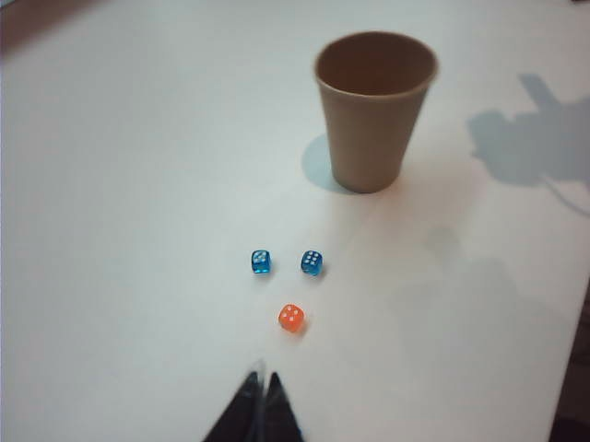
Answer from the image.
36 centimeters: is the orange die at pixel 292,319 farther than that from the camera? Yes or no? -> No.
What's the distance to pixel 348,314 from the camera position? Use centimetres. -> 26.0
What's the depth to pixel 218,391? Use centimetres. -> 23.7
